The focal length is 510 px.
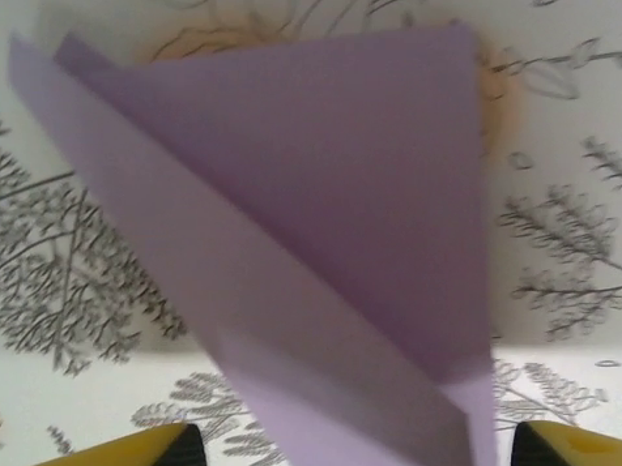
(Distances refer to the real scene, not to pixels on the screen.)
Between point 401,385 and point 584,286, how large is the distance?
0.147 ft

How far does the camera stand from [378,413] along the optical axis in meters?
0.109

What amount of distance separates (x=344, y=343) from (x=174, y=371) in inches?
1.60

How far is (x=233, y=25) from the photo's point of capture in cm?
9.9

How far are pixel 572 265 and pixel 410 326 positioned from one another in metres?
0.037

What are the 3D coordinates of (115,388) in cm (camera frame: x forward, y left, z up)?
(12.0, 4.5, -3.6)

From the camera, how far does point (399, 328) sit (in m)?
0.105

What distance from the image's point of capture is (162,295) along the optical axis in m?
0.113

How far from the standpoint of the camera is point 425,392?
106 millimetres

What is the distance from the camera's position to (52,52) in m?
0.104

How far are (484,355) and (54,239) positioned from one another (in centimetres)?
9.6

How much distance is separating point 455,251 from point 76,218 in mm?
80

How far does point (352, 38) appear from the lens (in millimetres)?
98

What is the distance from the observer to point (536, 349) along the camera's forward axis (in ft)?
0.357

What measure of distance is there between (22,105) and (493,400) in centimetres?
11.7

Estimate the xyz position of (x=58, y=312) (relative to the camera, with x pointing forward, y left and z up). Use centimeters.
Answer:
(11.6, 5.6, -1.8)

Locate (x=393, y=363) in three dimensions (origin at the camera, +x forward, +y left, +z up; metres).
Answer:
(0.106, -0.018, -0.028)

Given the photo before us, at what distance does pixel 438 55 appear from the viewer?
0.096m
